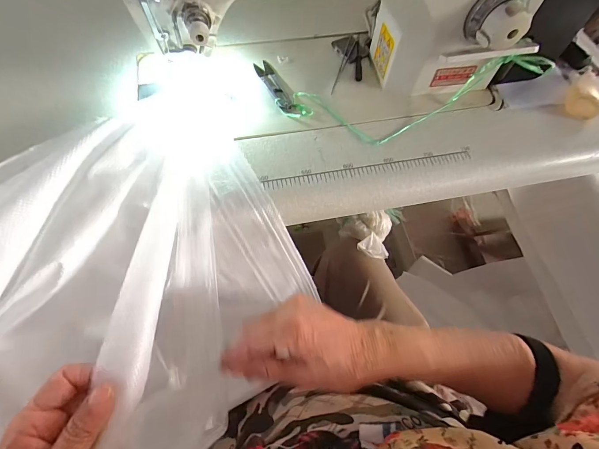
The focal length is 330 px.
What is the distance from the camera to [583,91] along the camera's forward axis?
40.5 cm

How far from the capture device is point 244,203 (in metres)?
0.357

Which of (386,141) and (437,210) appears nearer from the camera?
(386,141)

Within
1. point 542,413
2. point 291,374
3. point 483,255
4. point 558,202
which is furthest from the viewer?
point 483,255

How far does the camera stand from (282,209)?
365mm

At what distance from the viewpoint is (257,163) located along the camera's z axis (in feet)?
1.242

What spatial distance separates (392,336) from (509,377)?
0.340 ft

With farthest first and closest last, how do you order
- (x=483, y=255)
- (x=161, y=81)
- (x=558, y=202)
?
(x=483, y=255) → (x=558, y=202) → (x=161, y=81)

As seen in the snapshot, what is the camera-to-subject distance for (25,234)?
0.272 m

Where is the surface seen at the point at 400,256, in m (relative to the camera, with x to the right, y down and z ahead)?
(0.288, 0.090, 0.952)

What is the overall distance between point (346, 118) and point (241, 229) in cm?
19.0

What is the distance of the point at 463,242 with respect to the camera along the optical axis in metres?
0.989

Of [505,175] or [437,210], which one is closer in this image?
[505,175]

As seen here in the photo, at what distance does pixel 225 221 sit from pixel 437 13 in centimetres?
31.1

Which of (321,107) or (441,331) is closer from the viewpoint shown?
(441,331)

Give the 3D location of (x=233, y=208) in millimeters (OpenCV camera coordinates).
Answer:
(-70, -17, 355)

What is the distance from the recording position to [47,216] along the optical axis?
288 millimetres

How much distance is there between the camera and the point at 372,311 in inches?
18.65

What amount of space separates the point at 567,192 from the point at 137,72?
679 millimetres

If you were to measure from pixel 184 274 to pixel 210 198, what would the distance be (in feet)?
0.276

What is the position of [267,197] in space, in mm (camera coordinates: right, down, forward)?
(-35, -29, 360)

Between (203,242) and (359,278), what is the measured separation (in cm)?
26.1

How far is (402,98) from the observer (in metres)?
0.438
